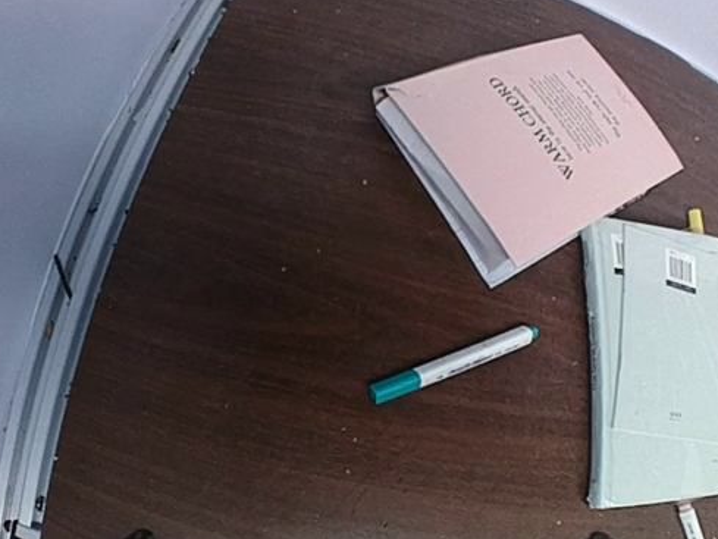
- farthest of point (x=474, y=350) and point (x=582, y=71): Point (x=582, y=71)
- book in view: Yes
